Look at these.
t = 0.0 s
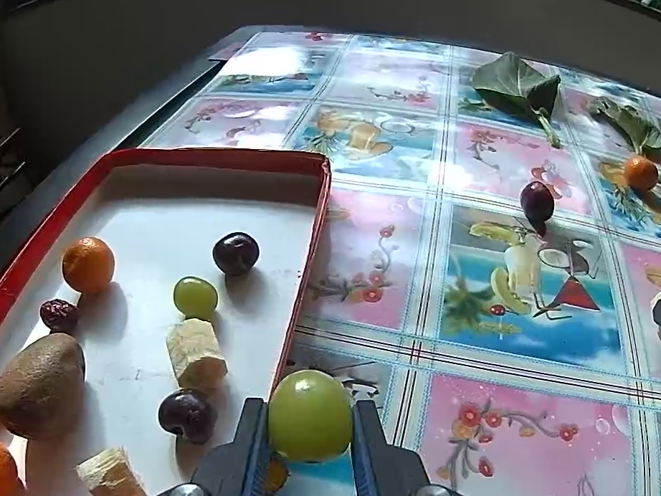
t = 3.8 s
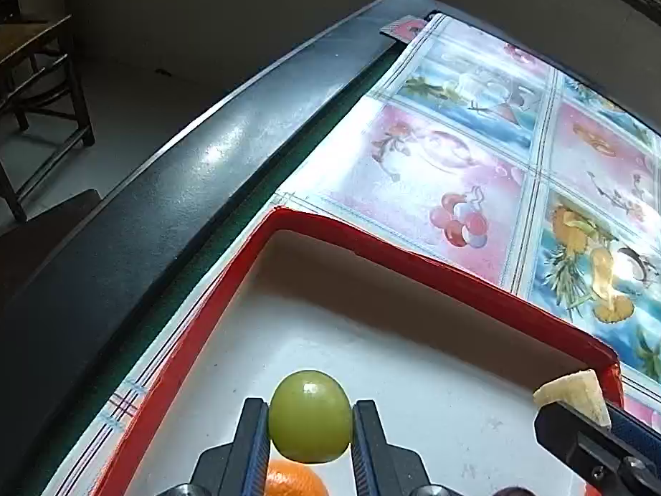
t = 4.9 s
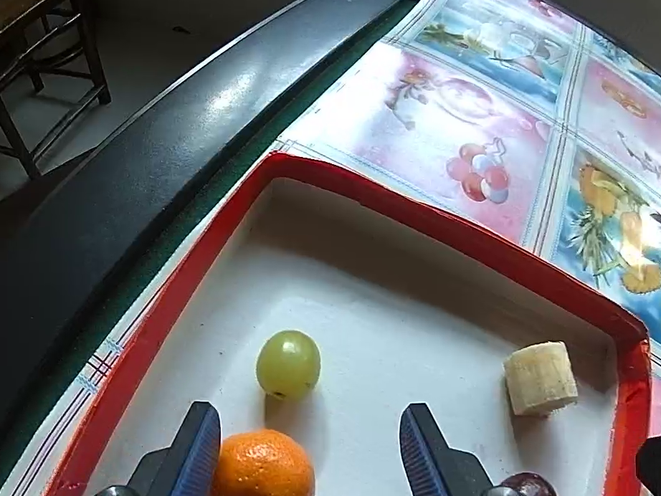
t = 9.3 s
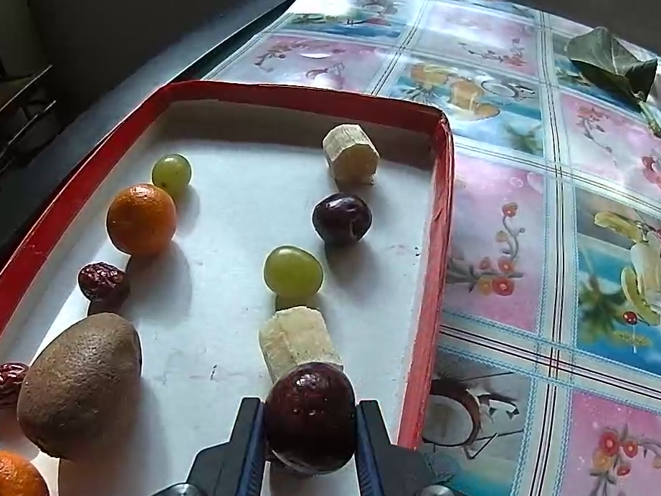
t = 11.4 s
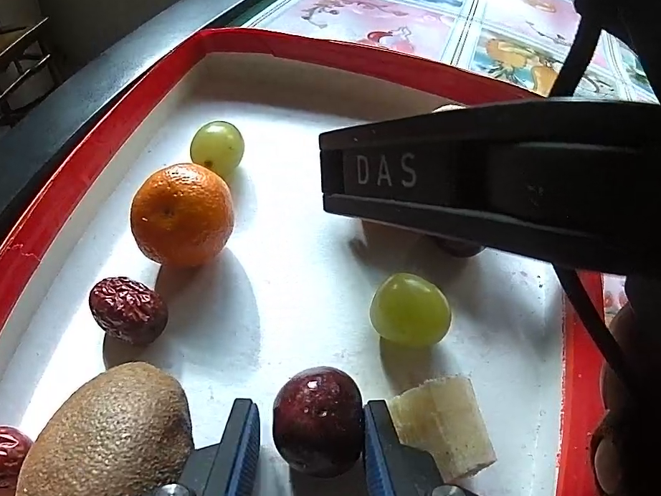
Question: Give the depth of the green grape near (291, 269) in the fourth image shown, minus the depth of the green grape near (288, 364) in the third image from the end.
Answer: 0.038 m

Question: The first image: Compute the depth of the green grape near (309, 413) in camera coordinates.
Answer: about 0.110 m

